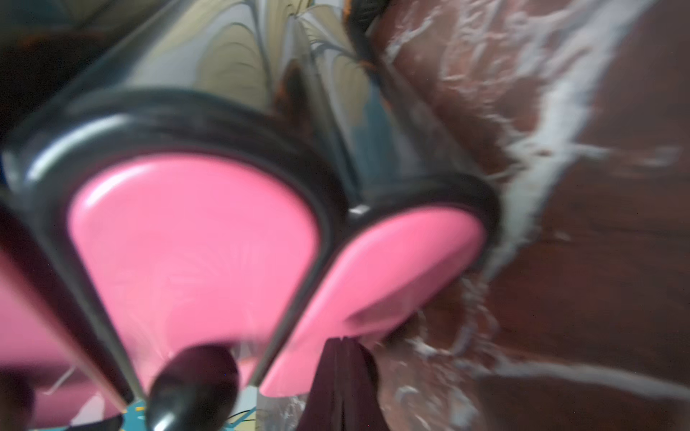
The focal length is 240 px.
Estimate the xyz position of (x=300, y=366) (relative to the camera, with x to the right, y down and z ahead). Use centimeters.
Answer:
(-1.8, 6.8, 11.5)

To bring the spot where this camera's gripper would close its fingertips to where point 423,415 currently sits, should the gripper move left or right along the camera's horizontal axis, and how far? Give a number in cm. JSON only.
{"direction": "right", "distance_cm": 3.7}

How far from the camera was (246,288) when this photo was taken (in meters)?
0.07

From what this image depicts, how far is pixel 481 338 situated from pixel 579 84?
84 millimetres

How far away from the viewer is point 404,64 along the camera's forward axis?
15.7cm

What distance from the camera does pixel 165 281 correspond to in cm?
6.1

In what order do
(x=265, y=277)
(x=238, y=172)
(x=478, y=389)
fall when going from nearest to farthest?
1. (x=238, y=172)
2. (x=265, y=277)
3. (x=478, y=389)

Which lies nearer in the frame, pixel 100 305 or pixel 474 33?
pixel 100 305

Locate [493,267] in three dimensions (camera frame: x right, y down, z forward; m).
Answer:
(0.057, 0.019, 0.089)

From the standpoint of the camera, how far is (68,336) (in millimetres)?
67

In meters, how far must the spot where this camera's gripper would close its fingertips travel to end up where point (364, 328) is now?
0.01

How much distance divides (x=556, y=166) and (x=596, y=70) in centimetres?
2.6

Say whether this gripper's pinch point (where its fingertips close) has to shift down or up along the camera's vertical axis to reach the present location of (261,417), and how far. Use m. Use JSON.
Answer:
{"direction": "down", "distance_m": 0.269}

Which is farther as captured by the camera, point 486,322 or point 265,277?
point 486,322

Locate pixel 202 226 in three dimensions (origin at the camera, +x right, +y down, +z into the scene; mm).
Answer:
(-29, 3, 52)

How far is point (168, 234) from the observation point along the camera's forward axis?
0.05 m

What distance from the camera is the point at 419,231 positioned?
0.215ft

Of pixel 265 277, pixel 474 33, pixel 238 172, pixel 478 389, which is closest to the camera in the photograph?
pixel 238 172

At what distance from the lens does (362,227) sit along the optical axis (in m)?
0.06

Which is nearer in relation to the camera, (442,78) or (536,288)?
(536,288)

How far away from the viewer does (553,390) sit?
0.228 feet

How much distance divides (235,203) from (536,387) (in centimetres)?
9.9

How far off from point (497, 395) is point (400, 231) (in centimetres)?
6.8

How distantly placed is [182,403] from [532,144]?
0.459 ft

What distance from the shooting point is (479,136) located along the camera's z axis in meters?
0.10

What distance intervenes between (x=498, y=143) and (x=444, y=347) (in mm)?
81

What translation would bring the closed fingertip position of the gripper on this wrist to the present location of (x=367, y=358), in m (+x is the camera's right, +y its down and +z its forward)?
(0.012, 0.008, 0.009)
